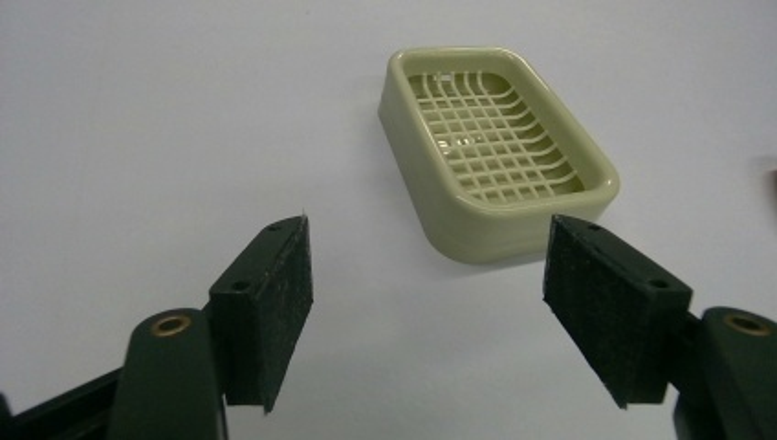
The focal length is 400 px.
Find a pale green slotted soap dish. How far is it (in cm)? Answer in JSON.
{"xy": [503, 164], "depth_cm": 19.8}
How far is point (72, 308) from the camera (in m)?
0.15
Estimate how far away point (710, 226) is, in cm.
21.0
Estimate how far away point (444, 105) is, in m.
0.23
